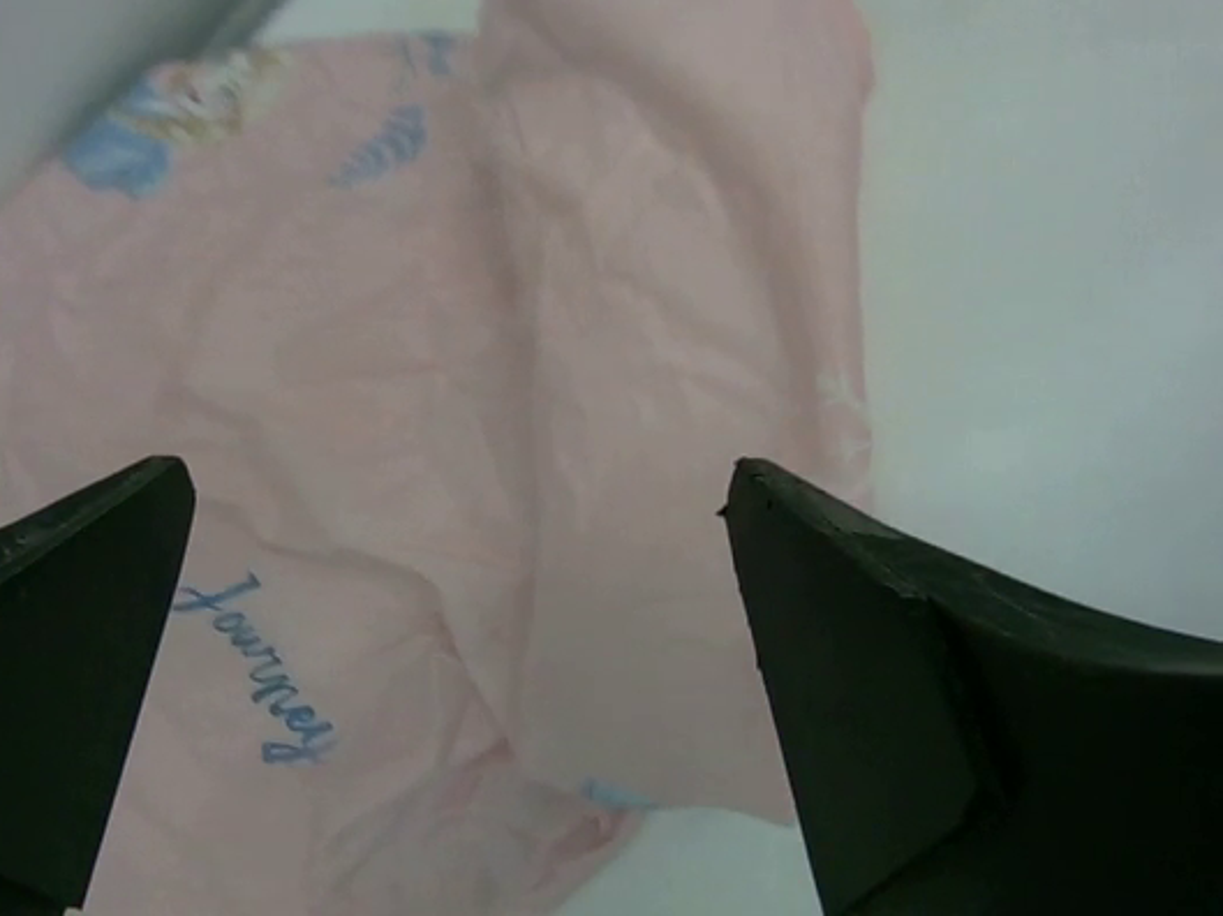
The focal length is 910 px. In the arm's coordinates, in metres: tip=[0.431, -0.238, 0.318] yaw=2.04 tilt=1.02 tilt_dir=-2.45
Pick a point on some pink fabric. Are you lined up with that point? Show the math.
Pink fabric: at (461, 313)
Where the gripper would land if lowered vertically: (649, 465)
Offset right in the image ≈ -0.119 m
Offset up in the image ≈ 0.078 m
Image right, in the arm's axes = (cos(yaw), sin(yaw)) = (cos(2.04), sin(2.04)) = (-0.452, 0.892)
Image up, in the arm's axes = (-sin(yaw), cos(yaw)) = (-0.892, -0.452)
Move = offset right * image right + offset up * image up = -0.119 * (-0.452, 0.892) + 0.078 * (-0.892, -0.452) = (-0.016, -0.141) m
Goal = tip + move = (0.431, -0.238) + (-0.016, -0.141) = (0.415, -0.379) m
Distance to move = sqrt((-0.016)^2 + (-0.141)^2) = 0.142 m
Lined up (within 0.02 m)? 0.142 >= 0.02, so no
